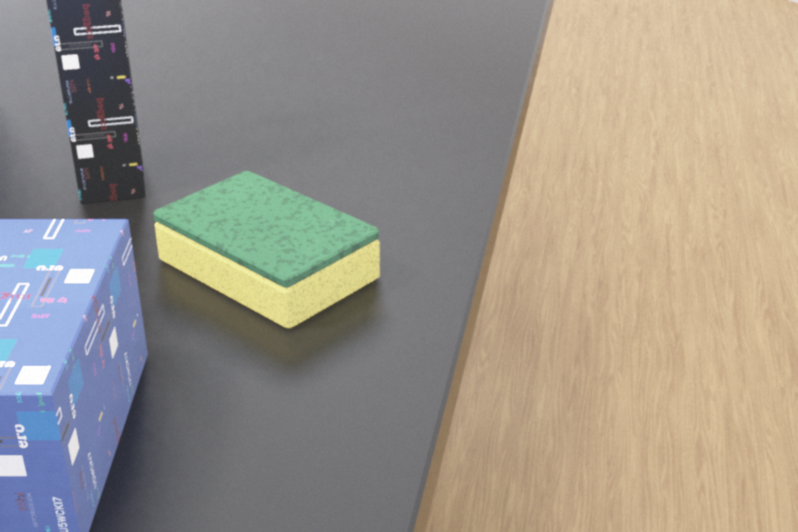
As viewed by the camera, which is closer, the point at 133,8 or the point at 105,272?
the point at 105,272

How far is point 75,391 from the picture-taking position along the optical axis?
15.91 inches

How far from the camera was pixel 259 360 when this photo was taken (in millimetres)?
517

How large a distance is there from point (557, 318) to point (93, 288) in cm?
131.9

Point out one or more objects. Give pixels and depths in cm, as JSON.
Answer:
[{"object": "sponge", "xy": [268, 247], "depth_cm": 54.8}]

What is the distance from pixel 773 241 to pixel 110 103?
1.511 metres

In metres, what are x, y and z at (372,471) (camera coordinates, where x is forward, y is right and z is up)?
(0.451, -0.011, -0.083)

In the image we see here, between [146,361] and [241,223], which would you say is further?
[241,223]

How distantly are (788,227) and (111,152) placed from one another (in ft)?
5.109

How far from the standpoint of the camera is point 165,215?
57.6cm

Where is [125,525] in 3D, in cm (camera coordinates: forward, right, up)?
(42.5, -10.5, -9.9)

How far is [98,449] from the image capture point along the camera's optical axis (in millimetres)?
435

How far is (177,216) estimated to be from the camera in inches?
22.65

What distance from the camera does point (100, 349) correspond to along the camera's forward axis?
1.441 ft

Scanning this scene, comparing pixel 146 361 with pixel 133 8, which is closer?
pixel 146 361

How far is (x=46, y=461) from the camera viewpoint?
393 mm

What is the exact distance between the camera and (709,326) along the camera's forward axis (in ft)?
5.521

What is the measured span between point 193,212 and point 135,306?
0.096 metres
